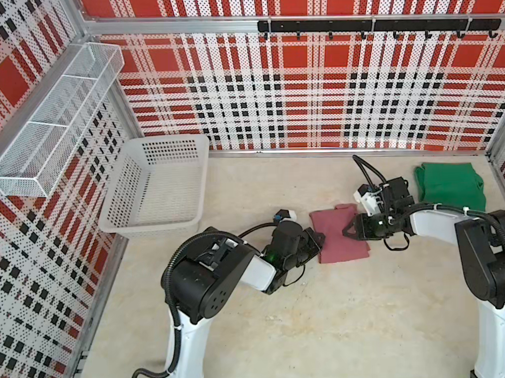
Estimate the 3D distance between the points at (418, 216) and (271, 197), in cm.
50.8
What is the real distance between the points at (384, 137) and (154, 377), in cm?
97.0
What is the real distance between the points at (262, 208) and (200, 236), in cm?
53.7
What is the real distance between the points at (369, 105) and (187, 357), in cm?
87.4
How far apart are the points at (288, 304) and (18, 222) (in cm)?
59.8
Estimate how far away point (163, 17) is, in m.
0.909
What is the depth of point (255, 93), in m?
1.112
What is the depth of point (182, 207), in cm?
109.3
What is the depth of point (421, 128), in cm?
123.0
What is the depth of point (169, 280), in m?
0.538
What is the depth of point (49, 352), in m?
0.805
